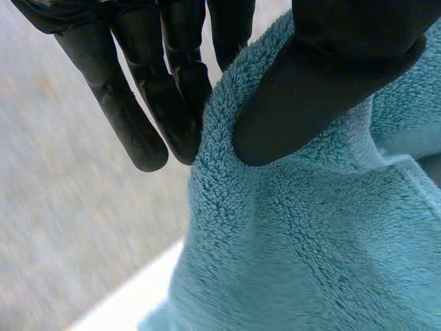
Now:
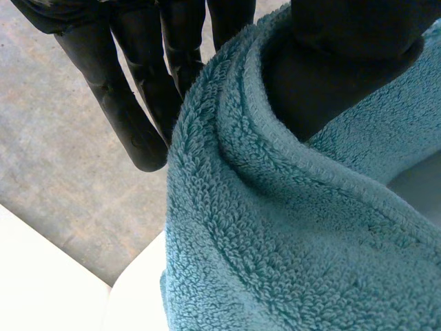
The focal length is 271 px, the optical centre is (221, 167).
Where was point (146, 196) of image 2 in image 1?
[96, 254]
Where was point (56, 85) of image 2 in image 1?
[17, 119]
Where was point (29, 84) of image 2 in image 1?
out of view
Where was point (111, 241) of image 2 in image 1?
[41, 306]
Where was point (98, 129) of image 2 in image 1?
[55, 172]
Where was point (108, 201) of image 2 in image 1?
[48, 256]
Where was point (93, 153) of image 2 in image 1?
[43, 198]
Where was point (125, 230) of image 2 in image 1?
[62, 293]
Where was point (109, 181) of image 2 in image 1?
[55, 232]
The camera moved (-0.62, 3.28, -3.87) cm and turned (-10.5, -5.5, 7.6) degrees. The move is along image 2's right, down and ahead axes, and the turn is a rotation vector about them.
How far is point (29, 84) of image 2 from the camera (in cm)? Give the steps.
In image 1: out of view, so can't triangulate
Depth by eye ≈ 52.8 cm
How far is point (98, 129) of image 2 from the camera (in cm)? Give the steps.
In image 1: (55, 172)
Lens distortion: small
Corrected for the turn = (55, 172) rotated by (10.5, 5.5, -7.6) degrees = (87, 143)
Disparity in y = 143 - 129 = 14 px
Pixels from centre = 143 - 167 = -24 px
Depth = (focal length × move down - pixels from centre × move ahead) / disparity = (271 × 3.28 - (-24) × (-3.87)) / 14 = (888.88 - 92.88) / 14 = 796 / 14 = 56.9 cm
